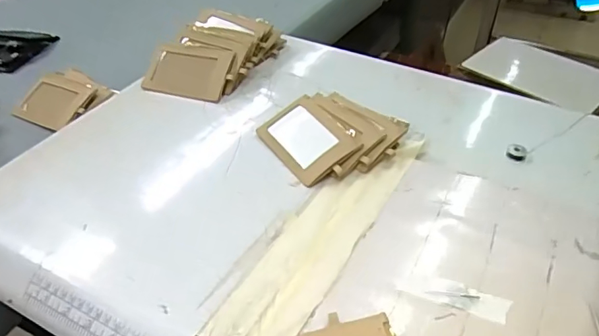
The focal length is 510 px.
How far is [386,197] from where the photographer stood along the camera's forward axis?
1.644 ft

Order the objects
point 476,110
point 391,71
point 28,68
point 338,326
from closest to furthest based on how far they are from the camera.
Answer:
1. point 338,326
2. point 476,110
3. point 391,71
4. point 28,68

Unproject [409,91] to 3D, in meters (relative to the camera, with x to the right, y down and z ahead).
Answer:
(0.141, -0.099, 0.651)

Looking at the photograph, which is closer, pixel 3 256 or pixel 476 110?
pixel 3 256

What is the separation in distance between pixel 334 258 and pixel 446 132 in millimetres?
231

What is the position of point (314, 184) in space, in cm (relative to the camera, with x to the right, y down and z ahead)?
(1.5, 1.7, 51.8)

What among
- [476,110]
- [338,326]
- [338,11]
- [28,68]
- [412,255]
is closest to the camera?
[338,326]

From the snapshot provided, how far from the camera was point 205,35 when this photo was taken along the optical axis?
0.675 metres

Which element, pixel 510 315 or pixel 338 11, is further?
pixel 338 11

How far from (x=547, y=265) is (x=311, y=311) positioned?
0.207m

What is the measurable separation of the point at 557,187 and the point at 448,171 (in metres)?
0.109

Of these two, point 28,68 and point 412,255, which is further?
point 28,68

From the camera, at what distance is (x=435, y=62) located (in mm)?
1739

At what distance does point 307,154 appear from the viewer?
535mm

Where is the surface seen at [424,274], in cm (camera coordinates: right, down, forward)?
(10.6, 9.1, 42.9)

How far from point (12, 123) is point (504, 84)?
979 mm

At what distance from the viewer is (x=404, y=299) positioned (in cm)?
41.1

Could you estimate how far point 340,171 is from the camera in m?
0.516

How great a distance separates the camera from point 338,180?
52.3 centimetres

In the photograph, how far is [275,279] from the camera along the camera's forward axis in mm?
430

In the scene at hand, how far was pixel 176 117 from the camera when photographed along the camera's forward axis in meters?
0.609

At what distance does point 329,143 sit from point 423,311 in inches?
7.93

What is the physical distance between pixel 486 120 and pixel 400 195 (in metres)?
0.175
